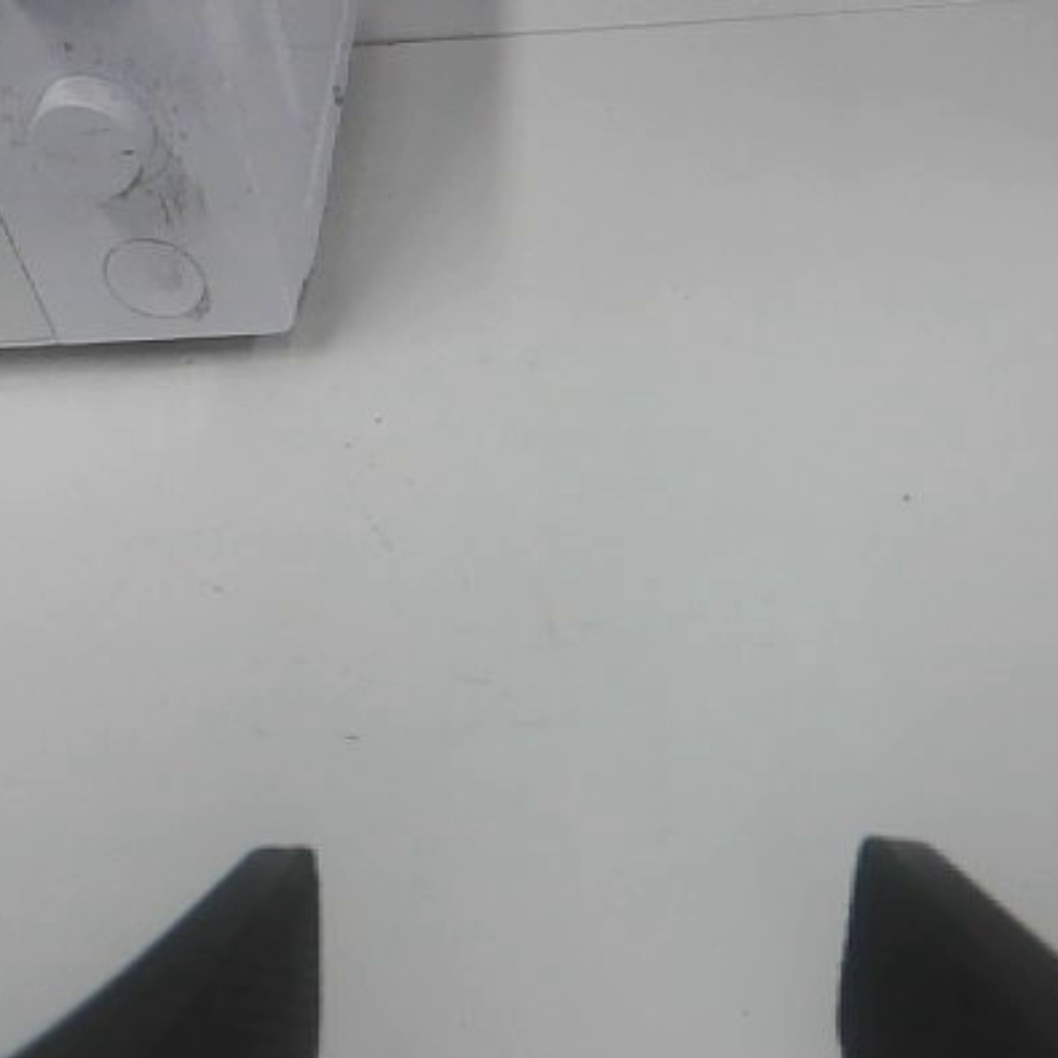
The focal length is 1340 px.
Prompt: gripper aperture needed for the button at 156,279?
a. 36 millimeters b. 59 millimeters
Response: a

Prompt: Quick one: depth of the button at 156,279?
a. 500 millimeters b. 339 millimeters c. 737 millimeters d. 1086 millimeters
Response: a

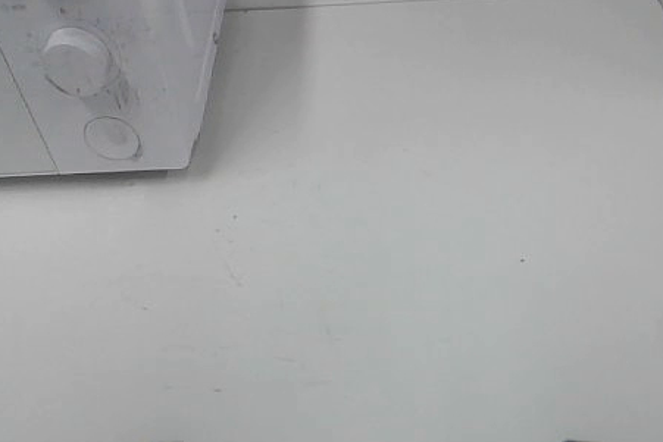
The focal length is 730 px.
Prompt: Quick one: depth of the button at 110,137?
a. 148 millimeters b. 500 millimeters c. 272 millimeters d. 81 millimeters
Response: b

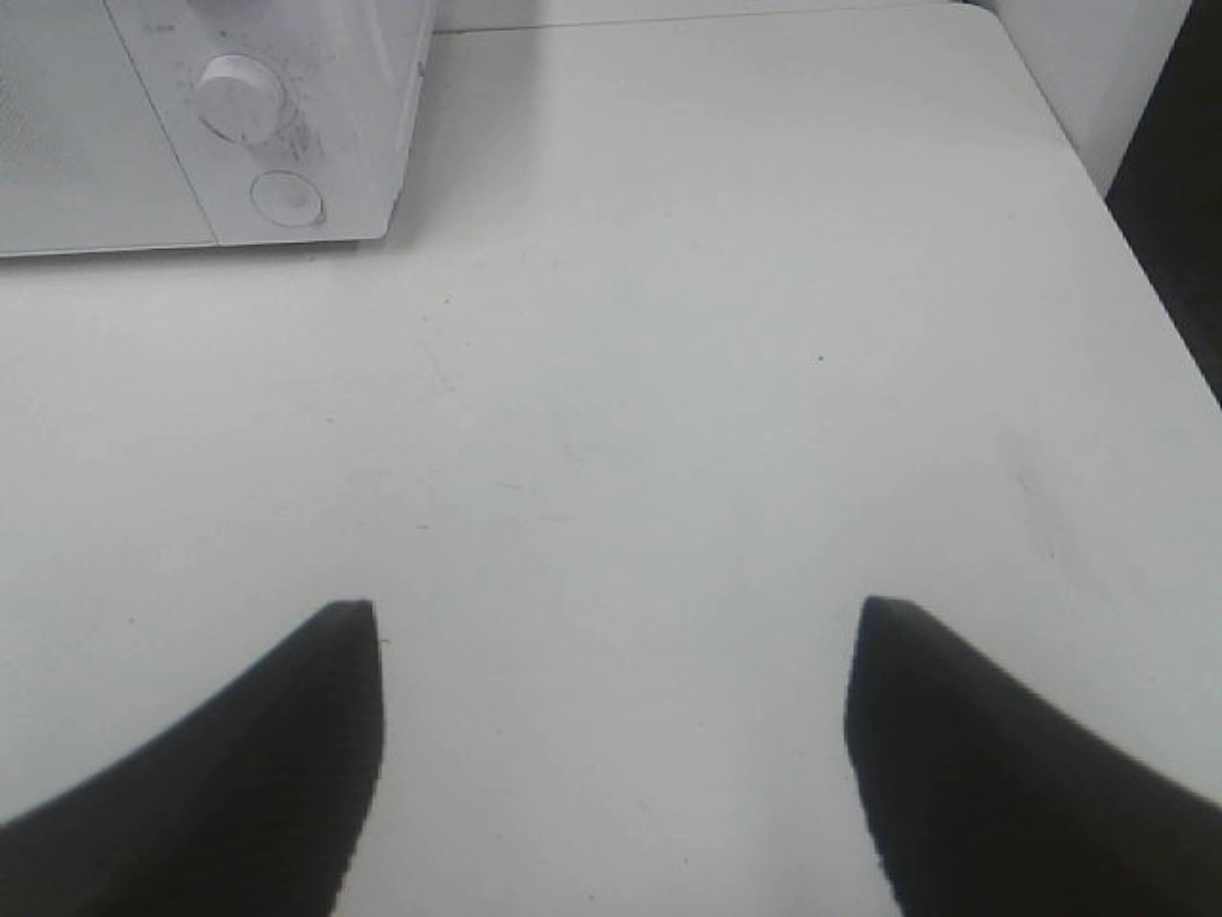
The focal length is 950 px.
Prompt: Quick one: depth of the button at 287,199?
a. 975 millimeters b. 501 millimeters
Response: b

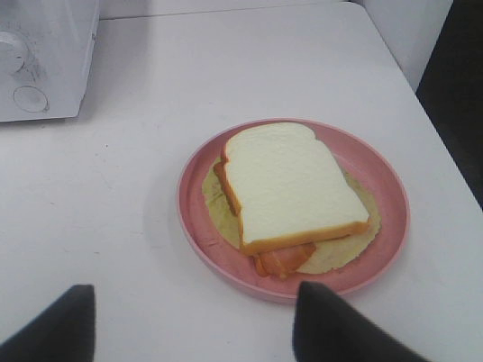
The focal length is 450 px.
Prompt: Quick one: depth of the button at 29,98?
a. 336 millimeters b. 498 millimeters c. 227 millimeters
Response: b

